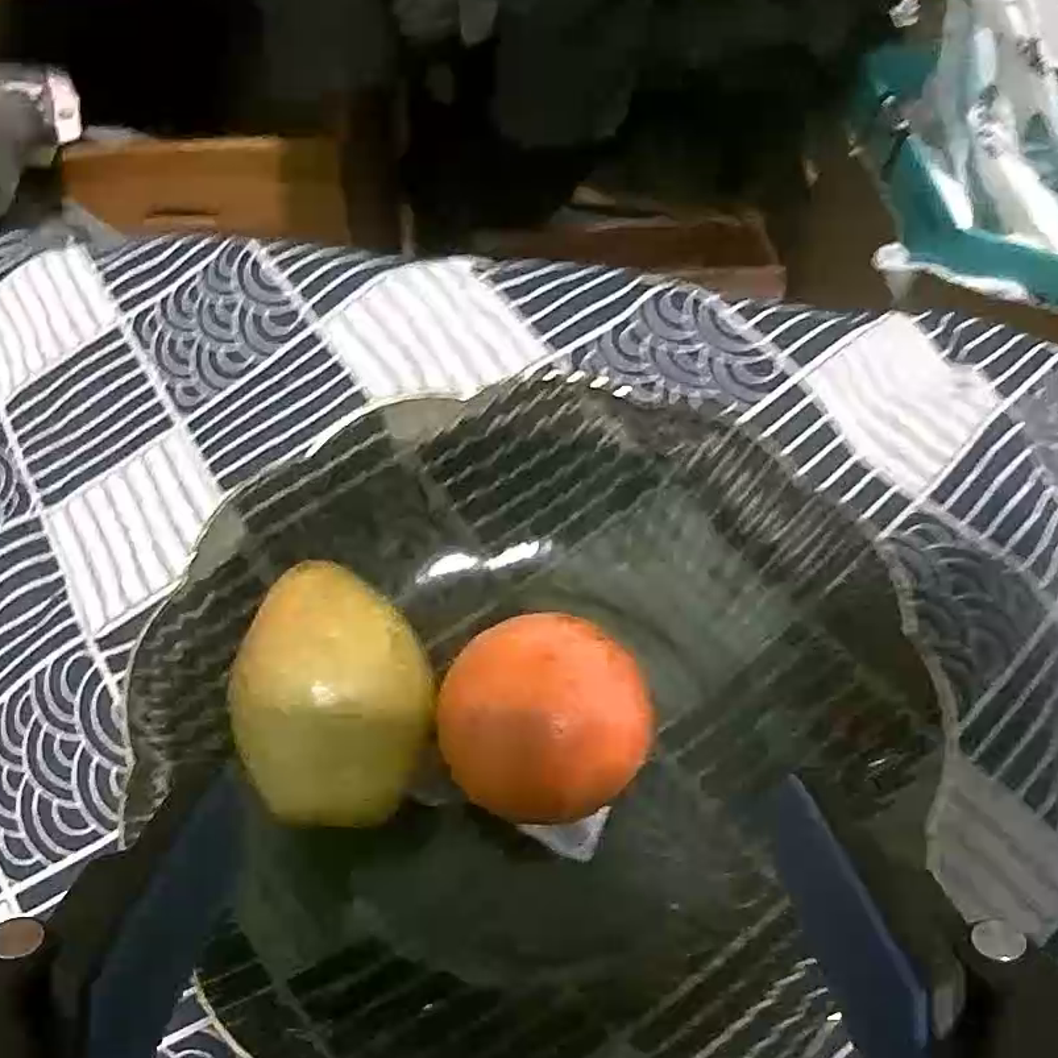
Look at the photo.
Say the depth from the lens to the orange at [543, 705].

about 0.220 m

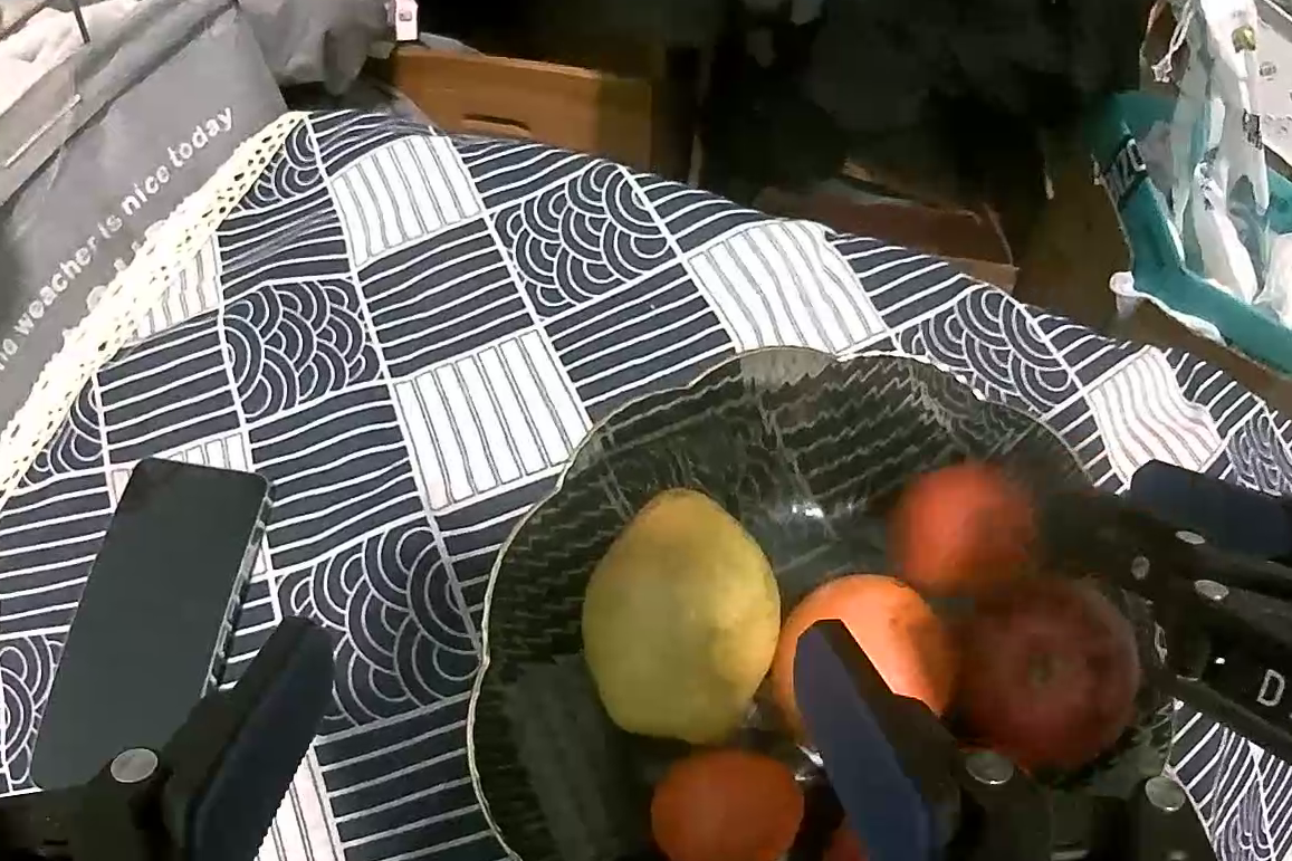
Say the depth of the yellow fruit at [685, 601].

about 0.193 m

